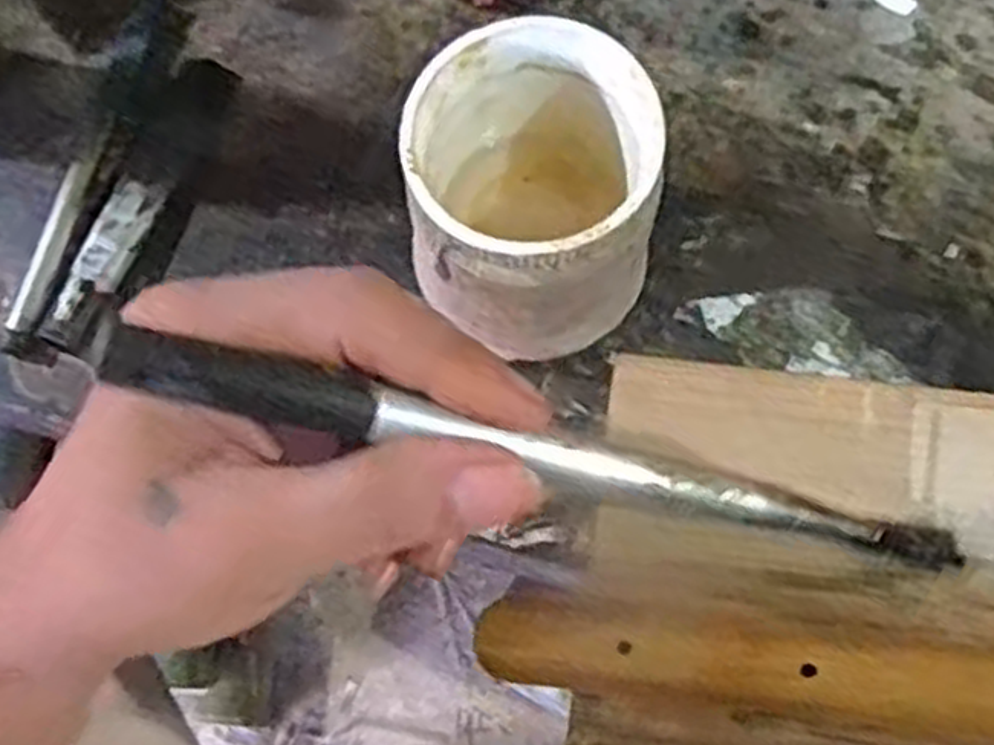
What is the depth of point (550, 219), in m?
0.407
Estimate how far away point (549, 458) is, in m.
0.244
